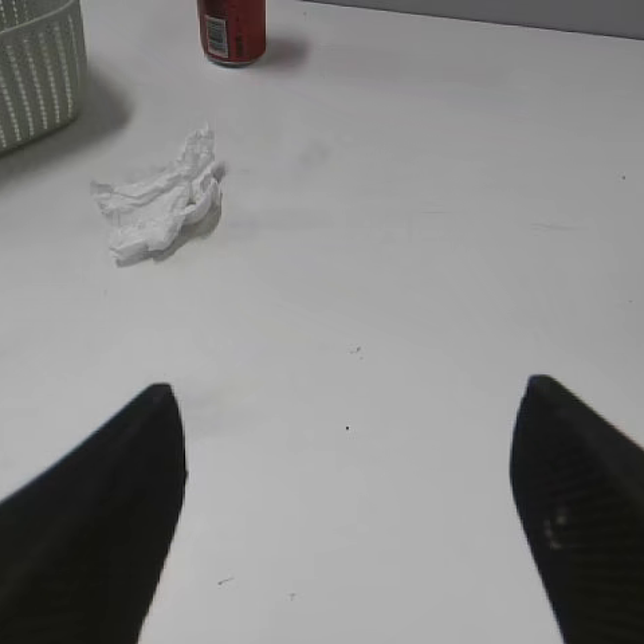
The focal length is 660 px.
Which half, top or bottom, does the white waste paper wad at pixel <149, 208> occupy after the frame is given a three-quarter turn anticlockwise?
Top
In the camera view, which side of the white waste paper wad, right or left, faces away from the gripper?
Left
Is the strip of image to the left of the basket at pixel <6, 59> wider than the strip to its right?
No
